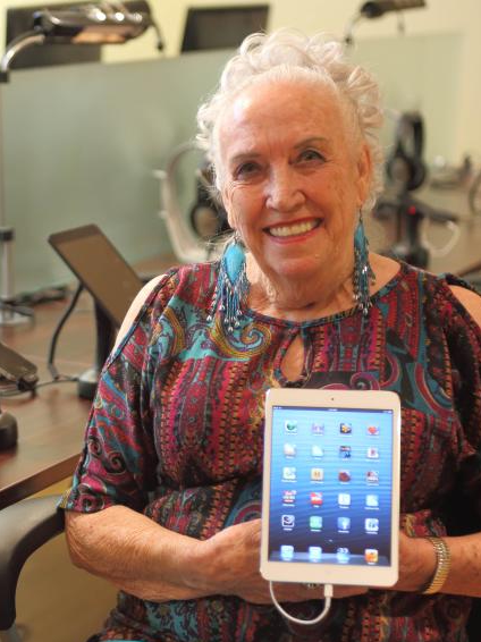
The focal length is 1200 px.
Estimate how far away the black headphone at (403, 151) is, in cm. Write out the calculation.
Opposite edges: (407, 111), (406, 192)
True span parallel to the image plane ≈ 24.1 cm
Apparent span = sqrt((407 - 406)^2 + (192 - 111)^2) = 81 px
Depth = focal length * true span / apparent span = 1200 * 24.1 / 81 = 357.0 cm
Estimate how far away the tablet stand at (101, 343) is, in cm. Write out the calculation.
Opposite edges: (105, 310), (86, 401)
True span parallel to the image plane ≈ 15.2 cm
Apparent span = sqrt((105 - 86)^2 + (401 - 310)^2) = 93 px
Depth = focal length * true span / apparent span = 1200 * 15.2 / 93 = 196.1 cm
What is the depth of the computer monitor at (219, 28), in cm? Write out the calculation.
Opposite edges: (183, 30), (268, 26)
True span parallel to the image plane ≈ 26.3 cm
Apparent span = sqrt((268 - 183)^2 + (30 - 26)^2) = 85 px
Depth = focal length * true span / apparent span = 1200 * 26.3 / 85 = 371.3 cm
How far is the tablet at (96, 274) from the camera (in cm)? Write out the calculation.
Opposite edges: (50, 234), (122, 322)
True span parallel to the image plane ≈ 18.7 cm
Apparent span = sqrt((122 - 50)^2 + (322 - 234)^2) = 114 px
Depth = focal length * true span / apparent span = 1200 * 18.7 / 114 = 196.8 cm
